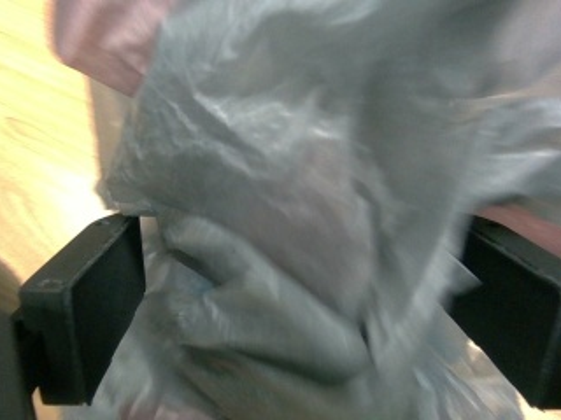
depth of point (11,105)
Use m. 0.321 m.
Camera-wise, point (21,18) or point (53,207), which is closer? Point (53,207).
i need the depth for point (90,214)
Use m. 0.280 m.
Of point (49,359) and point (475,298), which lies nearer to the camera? Point (49,359).
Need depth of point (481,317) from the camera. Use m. 0.088 m.
